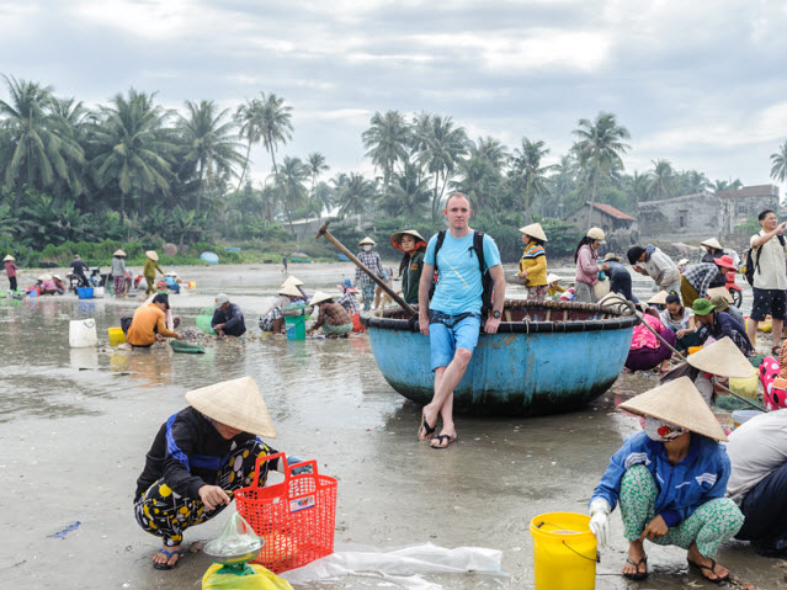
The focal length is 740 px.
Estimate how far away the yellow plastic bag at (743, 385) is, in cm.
695.3
